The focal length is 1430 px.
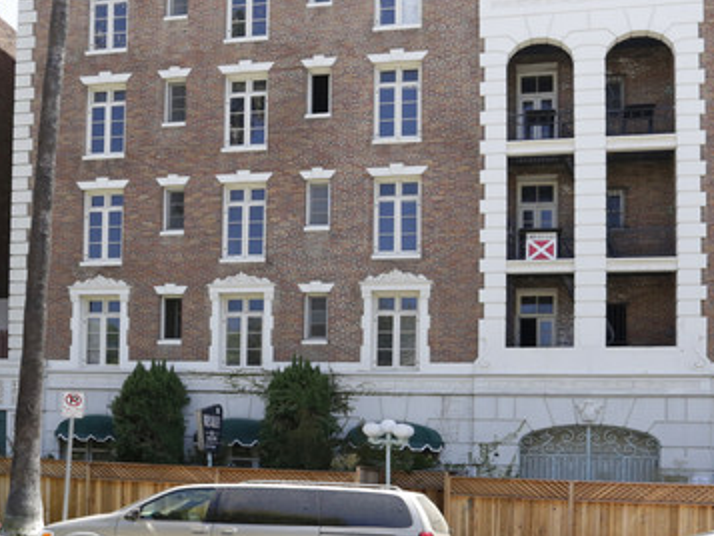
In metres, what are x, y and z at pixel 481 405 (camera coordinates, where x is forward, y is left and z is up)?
(33.43, -2.80, -3.10)

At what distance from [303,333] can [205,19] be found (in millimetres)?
8435

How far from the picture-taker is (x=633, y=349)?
32.6 m

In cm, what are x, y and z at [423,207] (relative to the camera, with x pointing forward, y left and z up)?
(3431, -156, 146)

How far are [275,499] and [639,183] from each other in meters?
18.9

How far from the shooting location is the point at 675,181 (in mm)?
34045

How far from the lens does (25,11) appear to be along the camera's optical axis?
37360 mm

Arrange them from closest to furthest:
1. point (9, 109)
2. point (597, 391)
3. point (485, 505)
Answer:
point (485, 505), point (597, 391), point (9, 109)

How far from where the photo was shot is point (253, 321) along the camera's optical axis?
35.4 meters

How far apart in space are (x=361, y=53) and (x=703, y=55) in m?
8.00

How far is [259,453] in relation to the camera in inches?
1331

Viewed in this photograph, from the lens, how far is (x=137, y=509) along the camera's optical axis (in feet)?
60.2

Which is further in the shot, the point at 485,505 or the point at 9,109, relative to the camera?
the point at 9,109

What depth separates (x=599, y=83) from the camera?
109 ft

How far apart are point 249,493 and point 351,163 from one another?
58.1ft

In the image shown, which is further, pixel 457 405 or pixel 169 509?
pixel 457 405

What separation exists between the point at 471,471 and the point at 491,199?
246 inches

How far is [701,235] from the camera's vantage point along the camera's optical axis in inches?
1286

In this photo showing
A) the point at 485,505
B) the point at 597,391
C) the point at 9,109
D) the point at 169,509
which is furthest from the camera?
the point at 9,109

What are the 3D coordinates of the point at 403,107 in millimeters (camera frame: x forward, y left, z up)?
(34773, -1114, 3904)

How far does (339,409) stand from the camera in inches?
1331

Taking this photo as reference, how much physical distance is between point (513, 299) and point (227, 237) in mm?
7158
